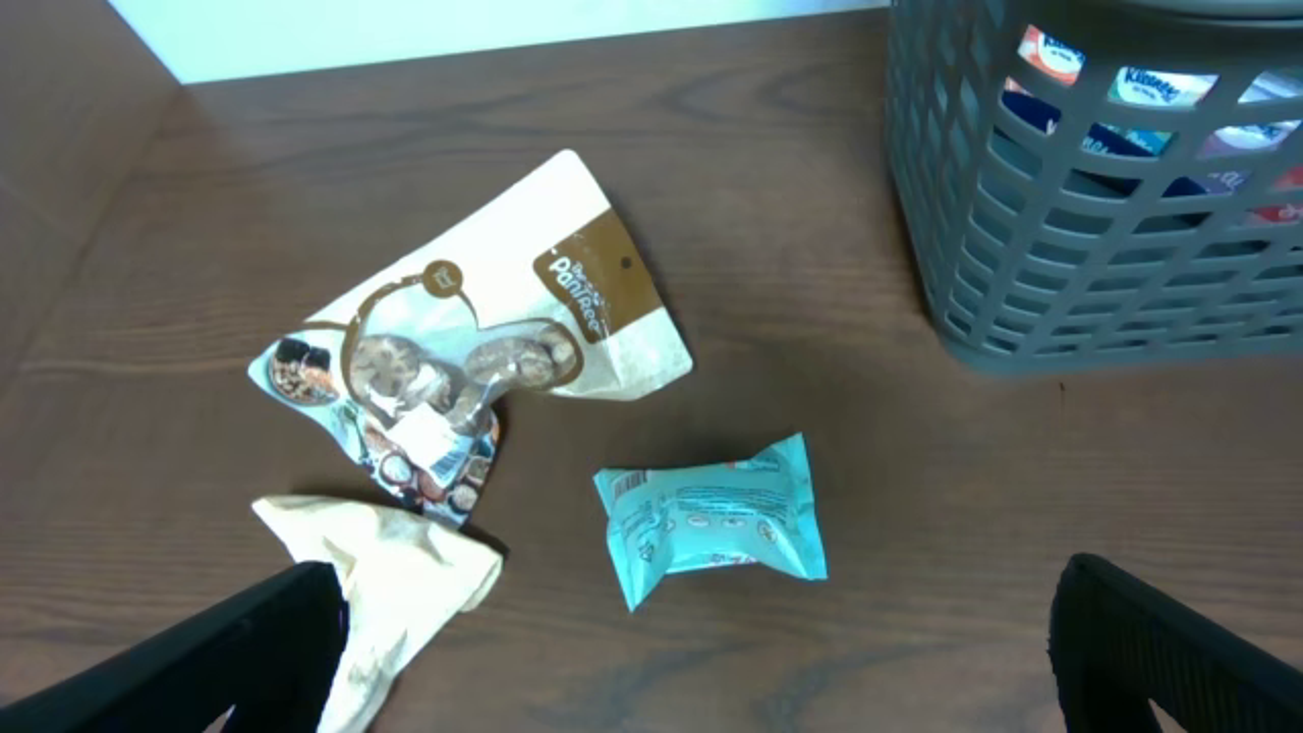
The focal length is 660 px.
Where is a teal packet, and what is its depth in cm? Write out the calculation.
Position in the image: (717, 516)
Edges: (610, 543), (812, 506)
Size in the image = sqrt((812 - 610)**2 + (543 - 506)**2) = 205 px
True size ~ 11.0 cm
Distance = focal length * true size / size in the image = 660 * 11.0 / 205 = 35.4 cm
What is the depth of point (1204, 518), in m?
0.348
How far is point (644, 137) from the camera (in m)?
0.547
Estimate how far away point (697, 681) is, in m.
0.347
